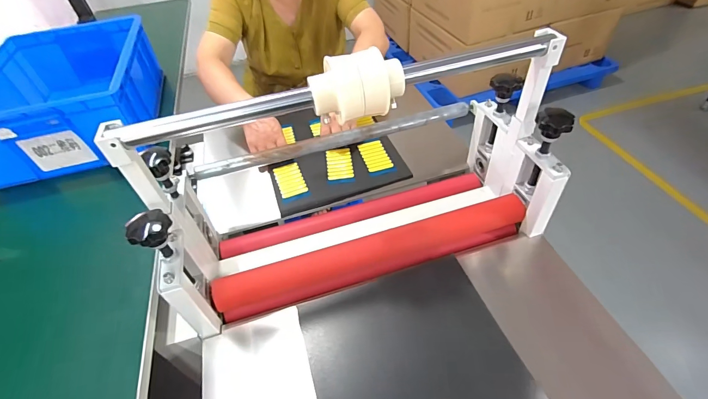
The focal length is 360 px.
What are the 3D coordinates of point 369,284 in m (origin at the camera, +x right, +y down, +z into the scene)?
(0.024, 0.132, 0.550)

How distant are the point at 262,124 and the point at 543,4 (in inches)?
63.70

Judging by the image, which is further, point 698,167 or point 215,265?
point 698,167

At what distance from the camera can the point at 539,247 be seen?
1.996 ft

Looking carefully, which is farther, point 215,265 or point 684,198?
point 684,198

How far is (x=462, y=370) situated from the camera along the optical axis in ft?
1.469

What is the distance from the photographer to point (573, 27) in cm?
186.5

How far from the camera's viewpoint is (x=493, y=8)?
1.575 metres

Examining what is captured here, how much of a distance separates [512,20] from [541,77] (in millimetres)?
1426

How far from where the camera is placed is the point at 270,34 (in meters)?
0.944

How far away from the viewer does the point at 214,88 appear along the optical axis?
30.57 inches

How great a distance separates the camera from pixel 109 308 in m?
0.491

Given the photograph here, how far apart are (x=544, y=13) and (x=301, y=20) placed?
1341mm

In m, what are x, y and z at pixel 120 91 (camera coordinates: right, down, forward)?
(-0.417, -0.193, 0.635)

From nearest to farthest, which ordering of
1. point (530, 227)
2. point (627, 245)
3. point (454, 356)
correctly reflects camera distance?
1. point (454, 356)
2. point (530, 227)
3. point (627, 245)

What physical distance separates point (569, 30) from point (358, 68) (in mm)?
2037

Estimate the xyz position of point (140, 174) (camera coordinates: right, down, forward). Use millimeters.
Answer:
(-247, -29, 412)

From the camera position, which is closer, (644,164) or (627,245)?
(627,245)

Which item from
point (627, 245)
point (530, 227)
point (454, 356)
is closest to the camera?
point (454, 356)

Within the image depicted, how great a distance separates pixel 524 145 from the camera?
0.548m

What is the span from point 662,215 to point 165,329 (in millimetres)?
1717

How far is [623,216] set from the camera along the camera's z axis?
4.718 ft

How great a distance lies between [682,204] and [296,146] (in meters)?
1.605
